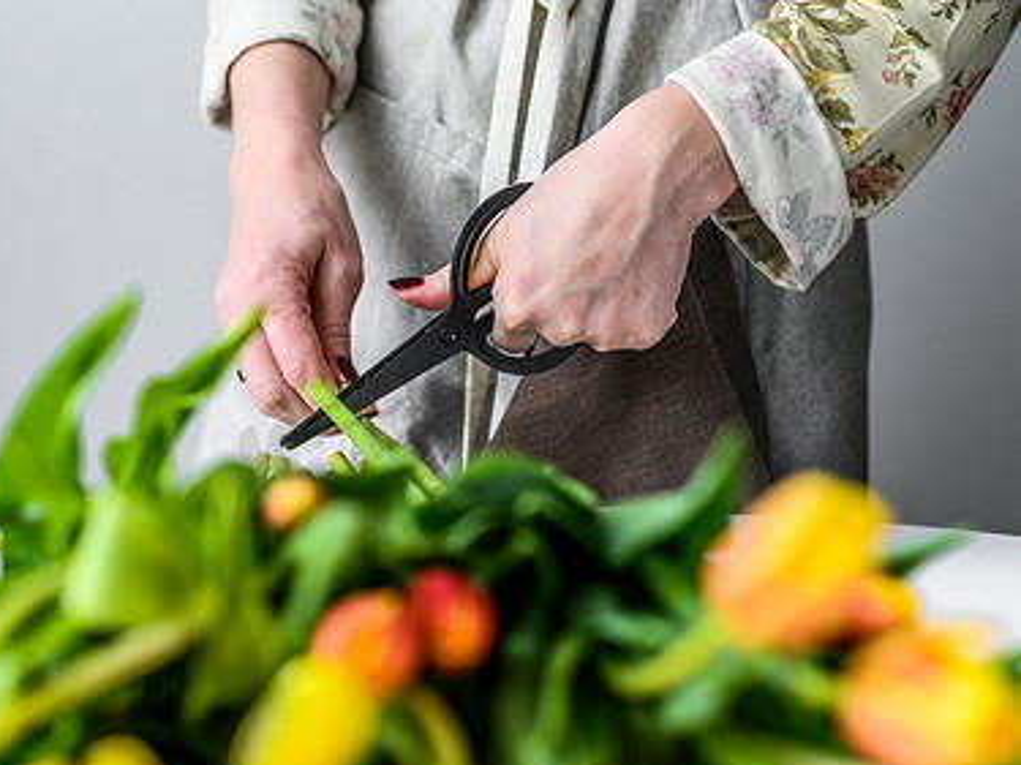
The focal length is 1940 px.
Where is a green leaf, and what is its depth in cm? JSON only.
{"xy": [55, 434], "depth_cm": 57.8}
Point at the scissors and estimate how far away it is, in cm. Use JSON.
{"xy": [445, 330], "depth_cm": 101.2}
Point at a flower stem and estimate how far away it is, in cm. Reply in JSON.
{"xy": [74, 687], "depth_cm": 52.9}
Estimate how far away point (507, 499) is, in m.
0.58
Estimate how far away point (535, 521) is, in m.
0.57
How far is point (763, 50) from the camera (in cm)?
98.1
